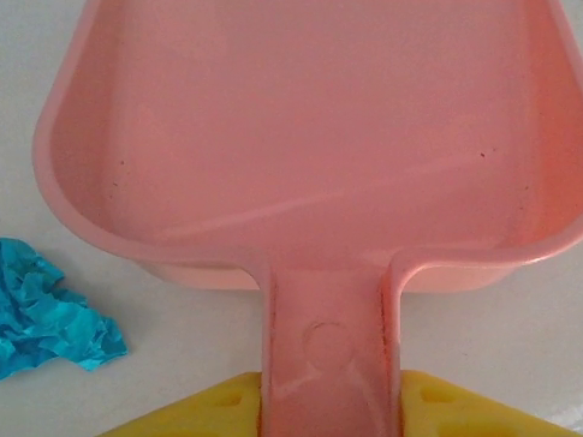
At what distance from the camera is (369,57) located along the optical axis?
154mm

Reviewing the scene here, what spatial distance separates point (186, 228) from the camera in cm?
13.6

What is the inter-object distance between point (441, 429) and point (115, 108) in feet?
0.41

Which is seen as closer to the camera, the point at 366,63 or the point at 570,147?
the point at 570,147

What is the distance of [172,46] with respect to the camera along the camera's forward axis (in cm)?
15.4

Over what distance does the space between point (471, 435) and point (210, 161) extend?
103mm

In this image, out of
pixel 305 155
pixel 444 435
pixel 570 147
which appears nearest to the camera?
pixel 444 435

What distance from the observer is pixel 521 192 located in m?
0.13

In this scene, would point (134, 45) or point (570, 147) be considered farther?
point (134, 45)

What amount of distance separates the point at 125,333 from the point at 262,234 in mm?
56

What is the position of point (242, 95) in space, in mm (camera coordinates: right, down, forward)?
(-15, -39, 151)

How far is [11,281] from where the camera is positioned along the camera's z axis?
13.3cm

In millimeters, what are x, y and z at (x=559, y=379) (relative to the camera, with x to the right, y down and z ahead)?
(87, 53, 147)

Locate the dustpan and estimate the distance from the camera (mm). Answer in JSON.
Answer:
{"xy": [323, 139], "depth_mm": 146}

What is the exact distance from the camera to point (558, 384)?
0.481 feet

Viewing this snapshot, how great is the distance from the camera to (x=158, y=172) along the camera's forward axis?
0.14 m

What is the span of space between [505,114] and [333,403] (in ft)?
0.35

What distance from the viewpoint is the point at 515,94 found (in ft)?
0.47
